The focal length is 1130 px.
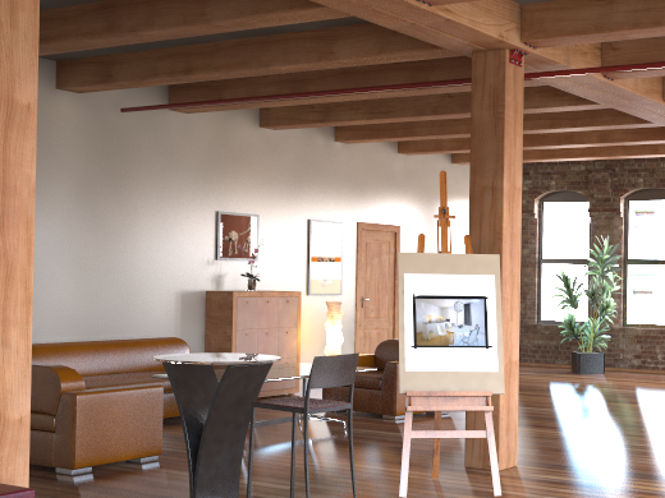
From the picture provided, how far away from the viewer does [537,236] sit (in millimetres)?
18257

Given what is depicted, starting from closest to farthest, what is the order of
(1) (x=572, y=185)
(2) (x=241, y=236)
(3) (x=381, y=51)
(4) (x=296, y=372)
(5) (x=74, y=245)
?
1. (3) (x=381, y=51)
2. (4) (x=296, y=372)
3. (5) (x=74, y=245)
4. (2) (x=241, y=236)
5. (1) (x=572, y=185)

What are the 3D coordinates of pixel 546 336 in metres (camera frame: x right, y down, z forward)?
(3.45, 1.41, 17.99)

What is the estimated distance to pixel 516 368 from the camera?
8.32 m

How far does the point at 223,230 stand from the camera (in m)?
12.9

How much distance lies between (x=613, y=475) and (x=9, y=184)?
16.3 feet

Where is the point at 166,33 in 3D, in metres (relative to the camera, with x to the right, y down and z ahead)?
(-1.18, -1.55, 8.35)

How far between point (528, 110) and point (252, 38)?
10.5ft

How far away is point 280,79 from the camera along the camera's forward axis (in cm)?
1135

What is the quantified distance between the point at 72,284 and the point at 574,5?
5.76 m

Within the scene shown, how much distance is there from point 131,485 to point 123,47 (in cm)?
435

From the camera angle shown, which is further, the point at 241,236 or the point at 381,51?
the point at 241,236

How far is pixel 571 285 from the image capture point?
55.1 ft

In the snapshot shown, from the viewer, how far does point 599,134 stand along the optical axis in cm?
1397

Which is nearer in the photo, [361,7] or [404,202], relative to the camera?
[361,7]

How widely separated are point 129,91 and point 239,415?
601 cm

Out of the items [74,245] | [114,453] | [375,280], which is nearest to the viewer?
[114,453]

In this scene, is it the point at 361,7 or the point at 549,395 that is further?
the point at 549,395

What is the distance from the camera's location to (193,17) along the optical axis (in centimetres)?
801

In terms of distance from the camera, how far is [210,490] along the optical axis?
21.5 ft

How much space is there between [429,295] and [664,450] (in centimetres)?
300

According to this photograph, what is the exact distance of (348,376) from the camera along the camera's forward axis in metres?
6.11

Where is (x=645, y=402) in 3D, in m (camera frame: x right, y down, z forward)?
(3.59, 1.77, 12.71)
